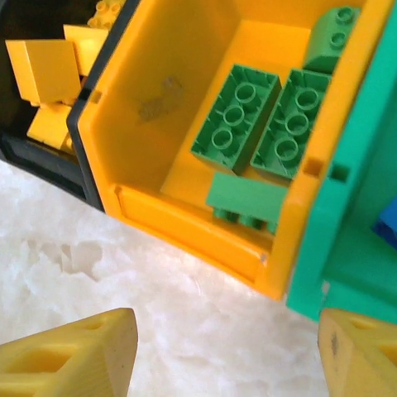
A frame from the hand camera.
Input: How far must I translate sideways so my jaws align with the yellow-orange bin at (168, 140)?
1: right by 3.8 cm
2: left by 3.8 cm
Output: 2
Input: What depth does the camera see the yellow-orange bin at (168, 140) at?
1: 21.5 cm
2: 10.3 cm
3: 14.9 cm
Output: 1
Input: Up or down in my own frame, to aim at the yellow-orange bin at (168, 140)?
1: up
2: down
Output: 1
